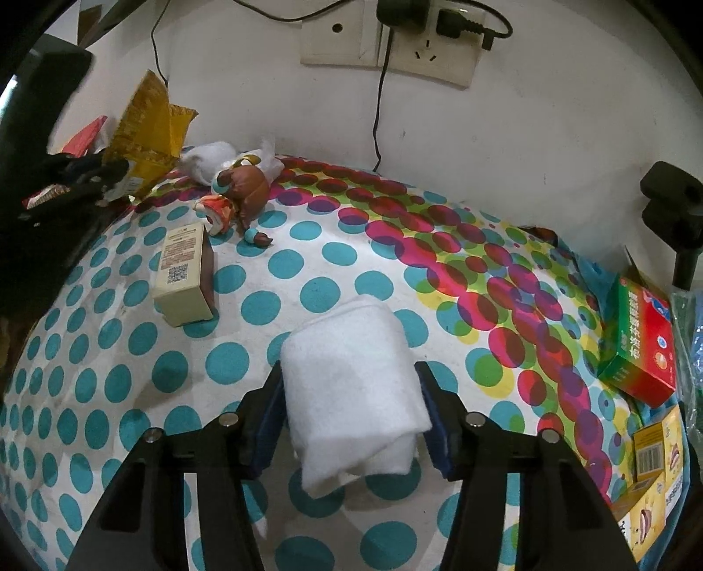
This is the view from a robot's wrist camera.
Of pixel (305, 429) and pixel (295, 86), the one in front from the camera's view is pixel (305, 429).
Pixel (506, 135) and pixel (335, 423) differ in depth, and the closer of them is pixel (335, 423).
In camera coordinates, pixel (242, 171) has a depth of 17.8 cm.
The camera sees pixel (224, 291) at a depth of 15.7 cm.
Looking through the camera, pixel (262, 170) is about 19.8 cm away.
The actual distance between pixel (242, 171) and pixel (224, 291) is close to 9.4 cm.
